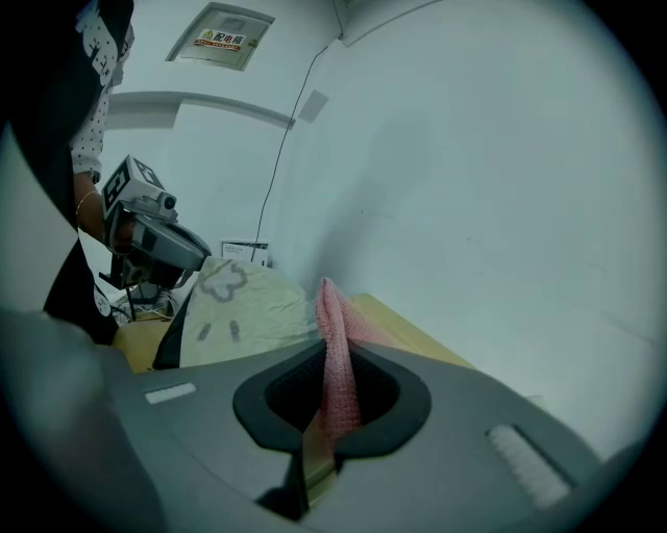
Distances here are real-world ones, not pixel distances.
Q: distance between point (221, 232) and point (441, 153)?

108.1 centimeters

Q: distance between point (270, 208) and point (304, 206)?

27.6 centimeters

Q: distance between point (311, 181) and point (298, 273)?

49.7 centimeters

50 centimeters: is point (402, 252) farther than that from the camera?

no

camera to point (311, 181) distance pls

76.1 centimeters

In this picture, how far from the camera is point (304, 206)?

79.6 centimeters

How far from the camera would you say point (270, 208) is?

91.6 centimeters

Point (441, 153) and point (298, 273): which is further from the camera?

point (298, 273)

